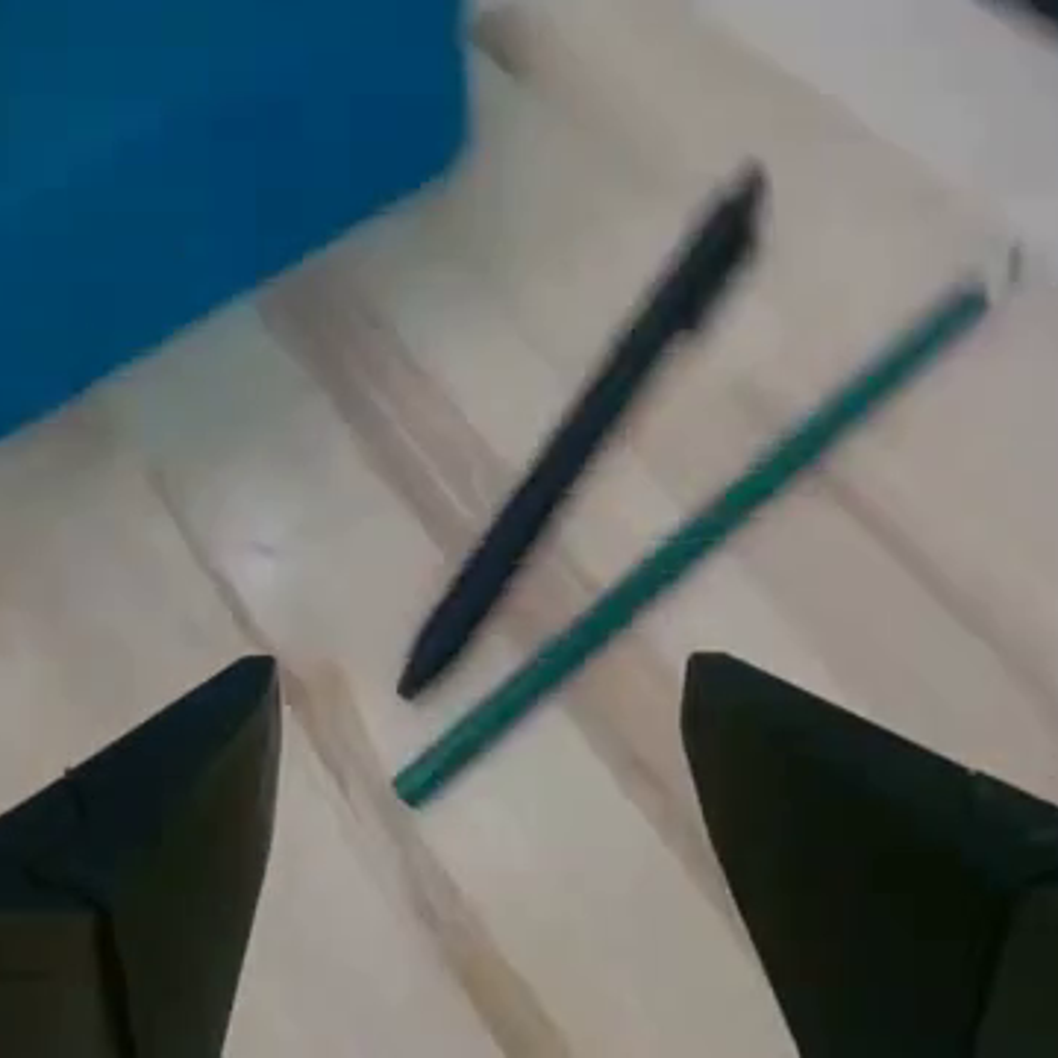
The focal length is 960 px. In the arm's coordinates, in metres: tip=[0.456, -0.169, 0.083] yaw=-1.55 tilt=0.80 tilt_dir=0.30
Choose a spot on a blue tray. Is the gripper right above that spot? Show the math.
Blue tray: pixel (60, 177)
Spot straight below the gripper: (576, 801)
Offset right in the picture ≈ -0.087 m
Offset up in the picture ≈ 0.116 m
Picture right, in the arm's axes = (cos(yaw), sin(yaw)) = (cos(-1.55), sin(-1.55)) = (0.021, -1.000)
Picture up, in the arm's axes = (-sin(yaw), cos(yaw)) = (1.000, 0.021)
Move = offset right * picture right + offset up * picture up = -0.087 * (0.021, -1.000) + 0.116 * (1.000, 0.021) = (0.114, 0.089) m
Target = tip + move = (0.456, -0.169) + (0.114, 0.089) = (0.570, -0.080) m
Distance to move = sqrt(0.114^2 + 0.089^2) = 0.145 m
Lined up (within 0.02 m)? 0.145 >= 0.02, so no
